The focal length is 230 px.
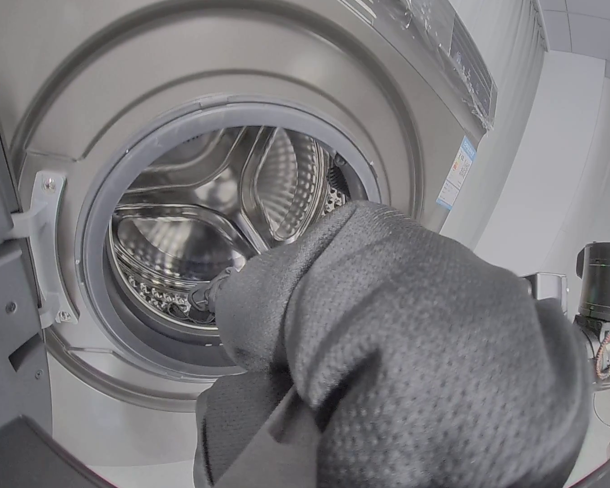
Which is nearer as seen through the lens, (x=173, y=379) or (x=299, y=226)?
(x=173, y=379)

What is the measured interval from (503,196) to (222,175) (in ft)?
8.37

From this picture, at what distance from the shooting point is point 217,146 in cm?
40.8

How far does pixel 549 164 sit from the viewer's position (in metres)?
1.40

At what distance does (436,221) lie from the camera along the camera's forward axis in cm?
33.8

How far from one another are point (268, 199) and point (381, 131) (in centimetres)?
35.0

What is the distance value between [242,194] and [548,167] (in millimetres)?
2666

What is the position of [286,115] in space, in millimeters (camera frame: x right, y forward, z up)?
(-16, 167, 99)

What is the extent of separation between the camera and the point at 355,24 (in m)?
0.14

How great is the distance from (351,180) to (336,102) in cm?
9.0

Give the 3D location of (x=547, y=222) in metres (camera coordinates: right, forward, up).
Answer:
(2.241, 1.471, 0.175)

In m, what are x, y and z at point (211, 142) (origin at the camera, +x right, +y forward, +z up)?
(-0.177, 0.402, 0.184)

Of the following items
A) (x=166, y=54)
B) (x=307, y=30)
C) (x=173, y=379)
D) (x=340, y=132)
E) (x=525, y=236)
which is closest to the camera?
(x=166, y=54)

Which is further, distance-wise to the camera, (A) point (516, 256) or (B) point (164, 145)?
(A) point (516, 256)

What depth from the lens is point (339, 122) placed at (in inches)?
7.69

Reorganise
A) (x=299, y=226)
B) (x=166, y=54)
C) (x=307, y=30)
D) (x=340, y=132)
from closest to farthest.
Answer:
(x=166, y=54)
(x=307, y=30)
(x=340, y=132)
(x=299, y=226)

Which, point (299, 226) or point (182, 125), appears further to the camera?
point (299, 226)

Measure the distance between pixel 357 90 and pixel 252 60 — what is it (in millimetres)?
99

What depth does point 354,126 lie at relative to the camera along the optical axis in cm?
20.6

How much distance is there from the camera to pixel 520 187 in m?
1.65

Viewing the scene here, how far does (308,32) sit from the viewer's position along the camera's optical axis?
142 millimetres

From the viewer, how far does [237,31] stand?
12.6 centimetres

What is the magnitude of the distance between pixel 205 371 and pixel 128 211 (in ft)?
1.09
